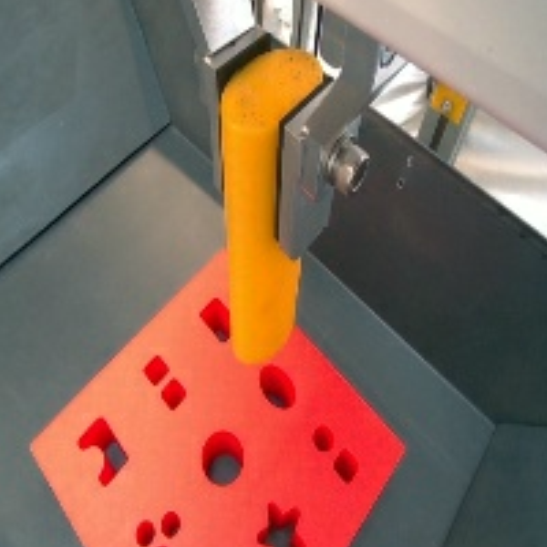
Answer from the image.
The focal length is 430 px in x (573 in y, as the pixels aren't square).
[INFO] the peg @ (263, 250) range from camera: 0.149 m
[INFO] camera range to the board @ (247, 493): 0.346 m
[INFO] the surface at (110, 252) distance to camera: 0.497 m
